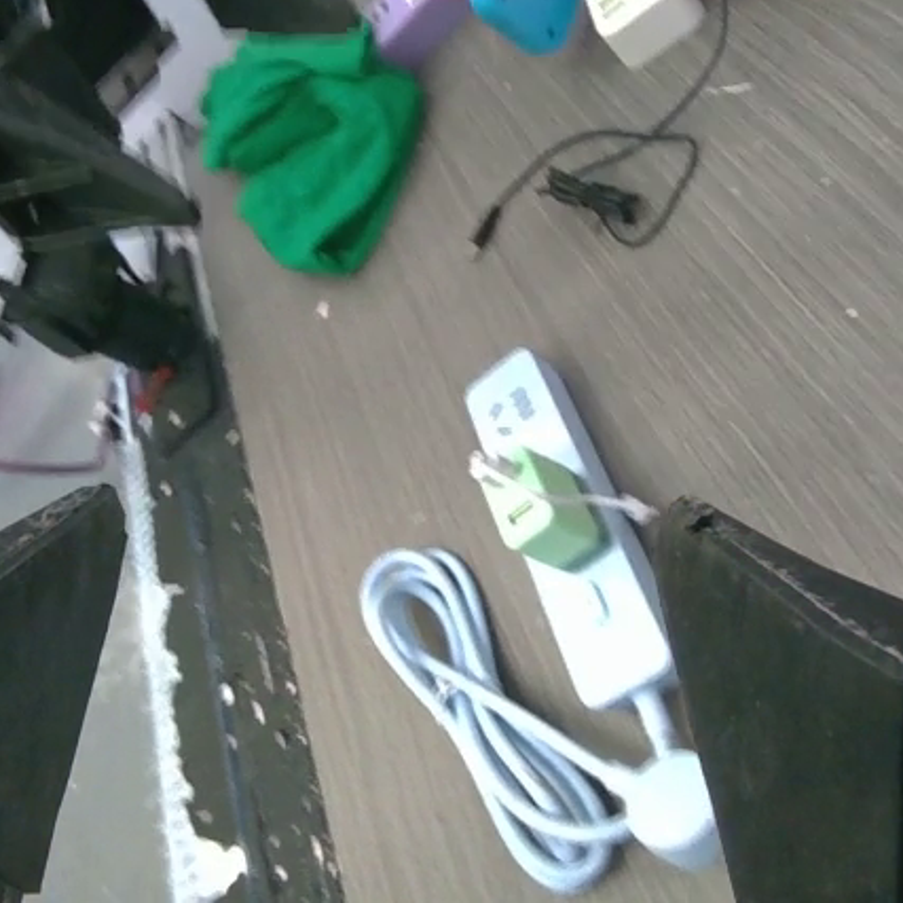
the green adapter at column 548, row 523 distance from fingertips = 0.213 metres.
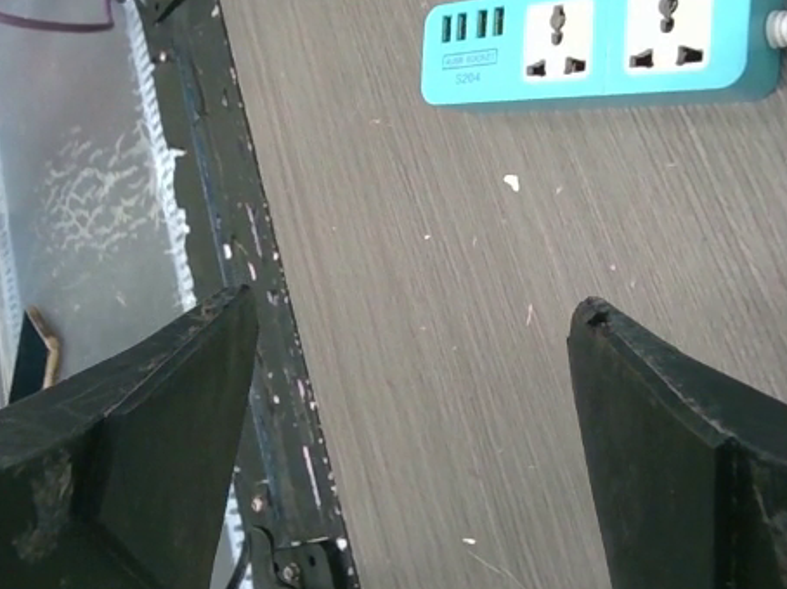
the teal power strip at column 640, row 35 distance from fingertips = 0.188 metres.
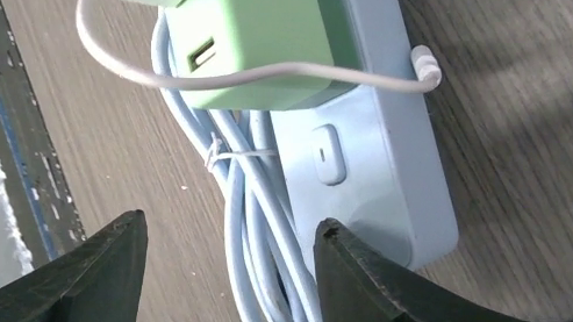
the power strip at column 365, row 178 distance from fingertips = 0.043 metres.
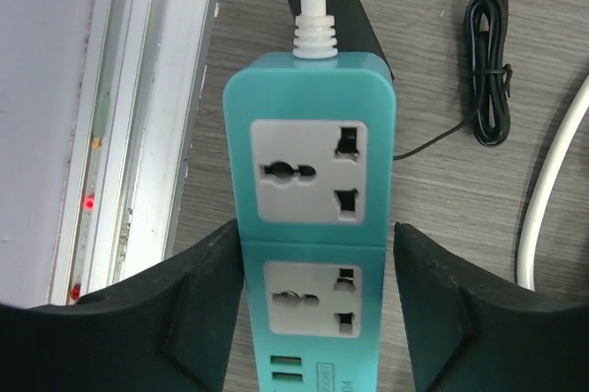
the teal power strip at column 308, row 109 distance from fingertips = 0.060 metres.
